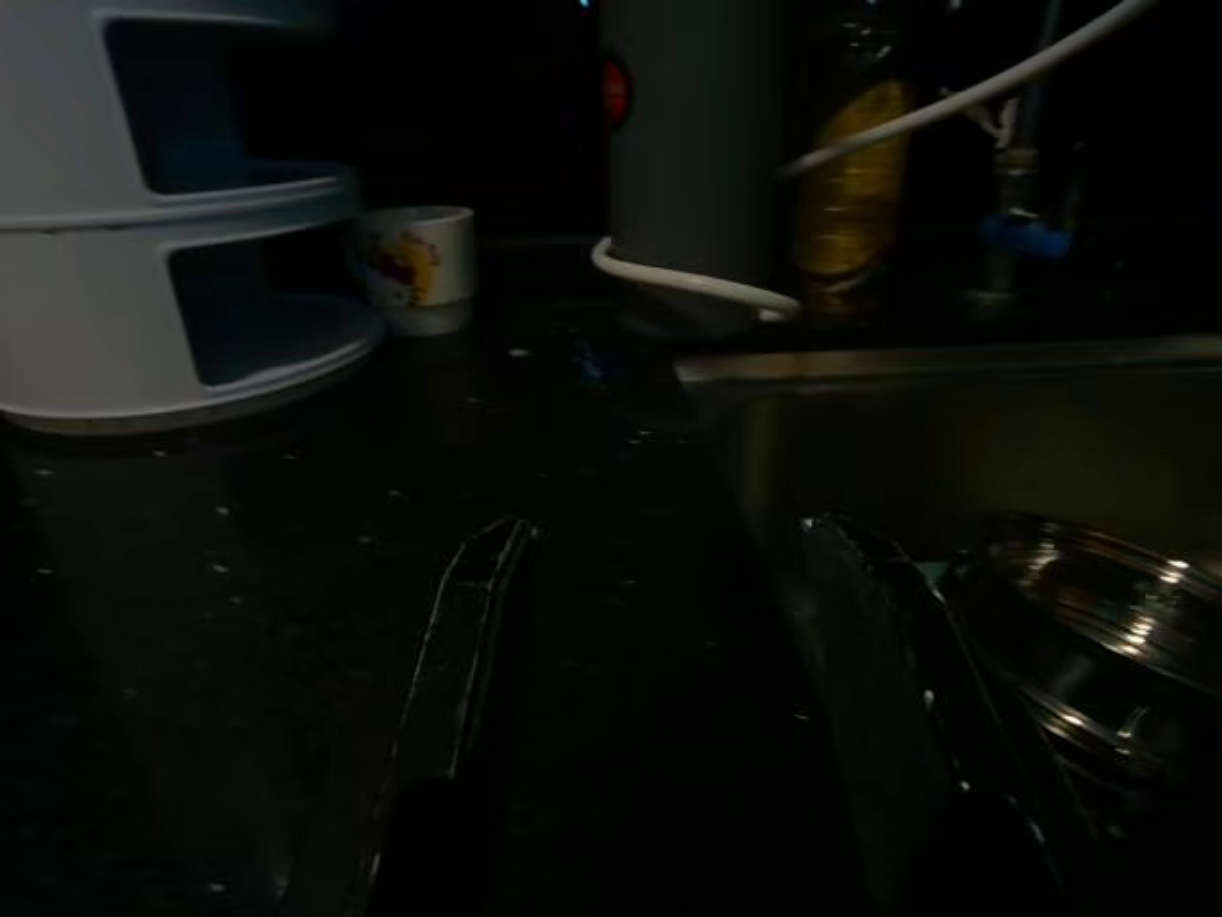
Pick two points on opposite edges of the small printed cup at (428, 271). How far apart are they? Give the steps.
Actual size ≈ 7.8 cm
Edges: (356, 271), (474, 271)
Size in pixels = 474 - 356 = 118 px
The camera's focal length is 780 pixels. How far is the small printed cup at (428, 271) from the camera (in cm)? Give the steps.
Depth = focal length * actual size / size in pixels = 780 * 7.8 / 118 = 51.6 cm
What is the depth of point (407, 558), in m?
0.285
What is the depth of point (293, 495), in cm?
33.1
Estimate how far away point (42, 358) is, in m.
0.378
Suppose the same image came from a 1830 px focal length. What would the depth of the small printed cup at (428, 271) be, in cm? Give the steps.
Depth = focal length * actual size / size in pixels = 1830 * 7.8 / 118 = 121.0 cm
